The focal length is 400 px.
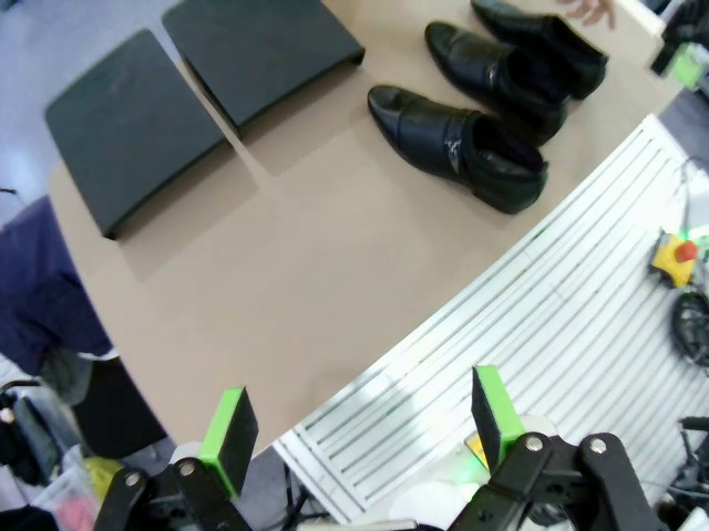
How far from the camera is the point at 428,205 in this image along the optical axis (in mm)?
532

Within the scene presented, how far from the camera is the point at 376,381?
0.619m

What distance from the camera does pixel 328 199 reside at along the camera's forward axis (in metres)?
0.535

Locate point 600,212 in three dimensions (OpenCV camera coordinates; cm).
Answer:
(46.4, -11.3, 67.2)

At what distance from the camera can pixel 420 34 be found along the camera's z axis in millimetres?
596

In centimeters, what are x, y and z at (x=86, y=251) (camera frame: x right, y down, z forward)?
(-41.8, -3.1, 52.3)

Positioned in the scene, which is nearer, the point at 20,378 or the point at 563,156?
the point at 563,156

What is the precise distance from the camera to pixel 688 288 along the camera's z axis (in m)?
0.617

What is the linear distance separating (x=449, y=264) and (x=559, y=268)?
27.4cm

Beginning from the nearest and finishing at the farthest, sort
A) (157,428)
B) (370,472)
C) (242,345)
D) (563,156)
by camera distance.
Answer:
(242,345)
(563,156)
(370,472)
(157,428)

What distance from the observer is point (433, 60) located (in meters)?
0.583

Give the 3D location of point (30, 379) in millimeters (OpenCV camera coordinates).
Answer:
(-1357, 449, 1225)

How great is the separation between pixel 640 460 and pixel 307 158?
0.801 m

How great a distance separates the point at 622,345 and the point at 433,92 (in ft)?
1.816

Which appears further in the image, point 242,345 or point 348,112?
point 348,112

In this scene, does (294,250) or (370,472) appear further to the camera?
(370,472)

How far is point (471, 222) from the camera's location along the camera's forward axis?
527 millimetres

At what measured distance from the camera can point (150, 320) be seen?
19.79 inches

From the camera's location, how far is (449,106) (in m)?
0.494

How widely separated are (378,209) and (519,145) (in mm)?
203

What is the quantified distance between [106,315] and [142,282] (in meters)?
0.078

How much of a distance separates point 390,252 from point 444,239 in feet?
0.244

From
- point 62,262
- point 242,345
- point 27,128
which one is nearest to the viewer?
point 242,345
